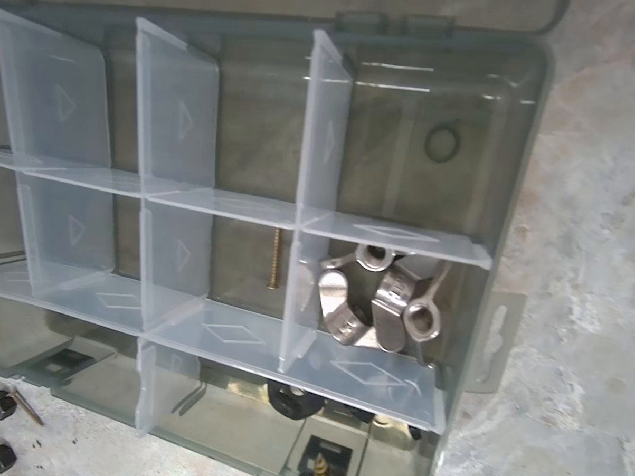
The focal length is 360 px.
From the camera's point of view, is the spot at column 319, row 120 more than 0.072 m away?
yes
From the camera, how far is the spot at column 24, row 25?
0.177 m
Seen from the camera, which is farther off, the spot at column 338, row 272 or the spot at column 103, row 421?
the spot at column 103, row 421
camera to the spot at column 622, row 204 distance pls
0.157 m
